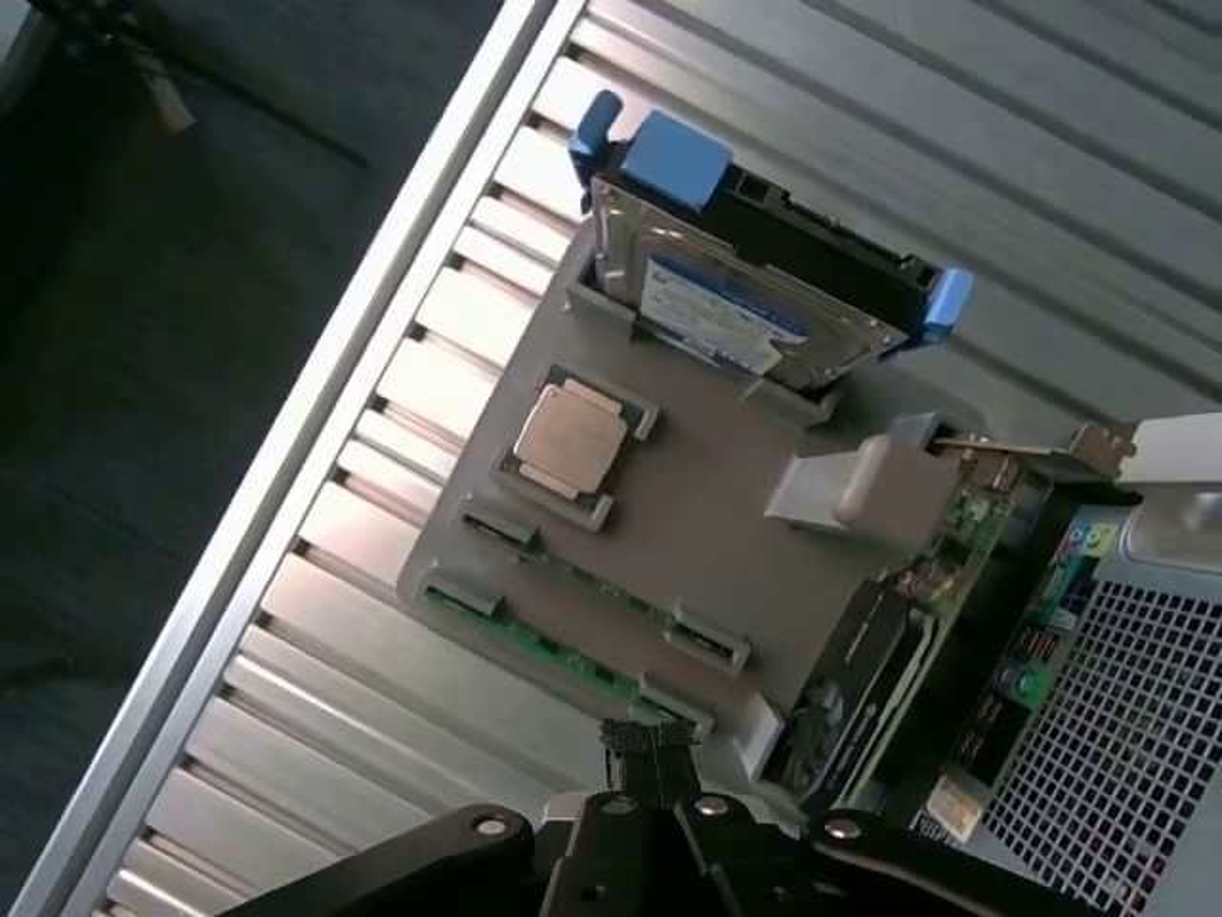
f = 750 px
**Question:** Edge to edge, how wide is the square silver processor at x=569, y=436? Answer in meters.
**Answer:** Looks like 0.044 m.

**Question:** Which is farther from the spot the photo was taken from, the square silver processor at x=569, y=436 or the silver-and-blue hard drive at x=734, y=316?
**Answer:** The square silver processor.

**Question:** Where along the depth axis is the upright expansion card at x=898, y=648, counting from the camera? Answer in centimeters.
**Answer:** That's 28.1 cm.

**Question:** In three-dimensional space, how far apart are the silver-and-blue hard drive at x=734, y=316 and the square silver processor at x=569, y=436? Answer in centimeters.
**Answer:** It comes to 10.8 cm.

